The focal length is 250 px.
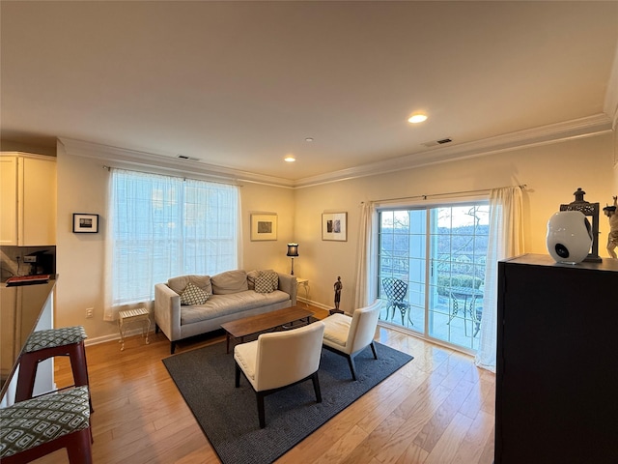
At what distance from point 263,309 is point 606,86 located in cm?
424

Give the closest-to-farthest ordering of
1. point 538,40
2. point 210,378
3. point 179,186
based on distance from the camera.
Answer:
point 538,40 < point 210,378 < point 179,186

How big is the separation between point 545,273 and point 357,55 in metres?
1.49

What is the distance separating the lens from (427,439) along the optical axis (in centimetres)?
189

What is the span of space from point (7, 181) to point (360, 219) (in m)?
4.49

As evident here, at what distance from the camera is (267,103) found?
6.97ft

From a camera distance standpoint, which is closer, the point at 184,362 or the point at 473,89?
the point at 473,89

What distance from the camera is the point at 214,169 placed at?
4289mm

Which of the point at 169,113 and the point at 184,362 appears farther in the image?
the point at 184,362

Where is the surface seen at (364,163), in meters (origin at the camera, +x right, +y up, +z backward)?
(0.89, 1.09, -4.07)

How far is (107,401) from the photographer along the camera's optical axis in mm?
2250

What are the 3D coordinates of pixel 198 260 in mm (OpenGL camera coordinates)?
(-1819, -469, -4164)

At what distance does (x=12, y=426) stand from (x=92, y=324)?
2942mm

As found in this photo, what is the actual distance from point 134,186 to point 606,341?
4.57 metres

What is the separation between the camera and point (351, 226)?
4461 millimetres

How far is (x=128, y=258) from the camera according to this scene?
3547 mm

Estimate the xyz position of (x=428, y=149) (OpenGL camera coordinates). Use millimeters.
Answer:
(1562, 1081, -3314)

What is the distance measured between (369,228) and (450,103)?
223cm

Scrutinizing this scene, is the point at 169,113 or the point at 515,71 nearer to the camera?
the point at 515,71

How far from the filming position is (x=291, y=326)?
381cm

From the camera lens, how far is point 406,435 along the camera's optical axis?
6.31 ft

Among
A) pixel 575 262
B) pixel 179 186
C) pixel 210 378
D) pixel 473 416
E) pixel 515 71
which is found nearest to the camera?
pixel 575 262

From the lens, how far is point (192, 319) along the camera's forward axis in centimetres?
327
